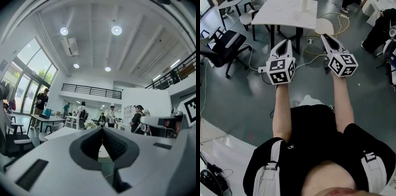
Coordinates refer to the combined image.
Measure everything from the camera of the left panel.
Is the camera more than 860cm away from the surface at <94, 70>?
Nope.
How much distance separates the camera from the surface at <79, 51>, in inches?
163.4in or so.
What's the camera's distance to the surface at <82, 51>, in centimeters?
Roughly 414.4cm.
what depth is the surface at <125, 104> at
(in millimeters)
4152mm.
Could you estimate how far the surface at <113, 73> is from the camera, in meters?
That's 5.842m.
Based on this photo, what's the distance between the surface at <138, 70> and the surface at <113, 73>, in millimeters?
Just about 2841mm.
